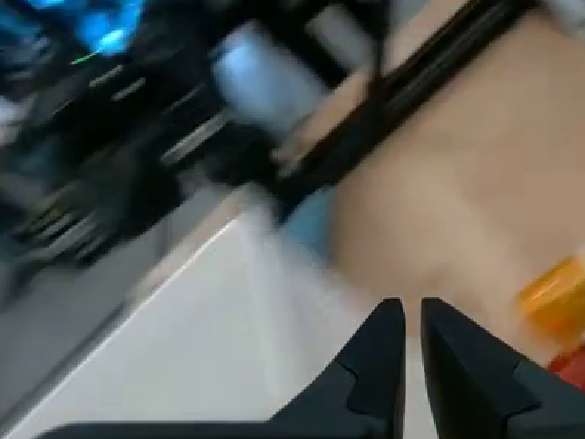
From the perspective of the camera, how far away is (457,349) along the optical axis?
7.4 centimetres

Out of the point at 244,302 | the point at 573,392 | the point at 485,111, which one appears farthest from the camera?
the point at 485,111

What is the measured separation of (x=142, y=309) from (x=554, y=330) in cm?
26.4

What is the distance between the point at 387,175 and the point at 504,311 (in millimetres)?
220

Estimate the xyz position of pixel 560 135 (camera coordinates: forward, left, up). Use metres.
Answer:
(0.381, -0.229, 0.073)

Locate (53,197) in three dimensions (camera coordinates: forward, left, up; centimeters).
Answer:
(38.7, 17.6, 1.6)

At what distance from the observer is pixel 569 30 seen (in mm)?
425

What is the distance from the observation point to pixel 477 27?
1.656 ft

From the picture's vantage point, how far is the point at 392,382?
0.216 feet

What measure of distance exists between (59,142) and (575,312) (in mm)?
378

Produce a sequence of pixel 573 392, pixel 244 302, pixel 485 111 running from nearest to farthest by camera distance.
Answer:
pixel 573 392 → pixel 244 302 → pixel 485 111

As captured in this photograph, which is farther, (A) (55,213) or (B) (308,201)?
(B) (308,201)

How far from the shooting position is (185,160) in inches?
15.02

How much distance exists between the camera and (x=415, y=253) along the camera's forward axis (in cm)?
44.3

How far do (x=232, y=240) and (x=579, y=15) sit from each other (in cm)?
39.7

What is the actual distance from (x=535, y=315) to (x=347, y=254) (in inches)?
9.31

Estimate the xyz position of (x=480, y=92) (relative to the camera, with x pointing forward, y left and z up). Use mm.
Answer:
(477, -196, 132)

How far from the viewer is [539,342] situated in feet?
1.039

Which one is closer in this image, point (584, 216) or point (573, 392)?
point (573, 392)

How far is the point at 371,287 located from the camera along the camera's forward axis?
0.466 metres

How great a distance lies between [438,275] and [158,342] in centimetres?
23.7

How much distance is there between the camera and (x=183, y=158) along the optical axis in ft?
1.245

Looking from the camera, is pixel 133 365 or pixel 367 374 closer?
pixel 367 374
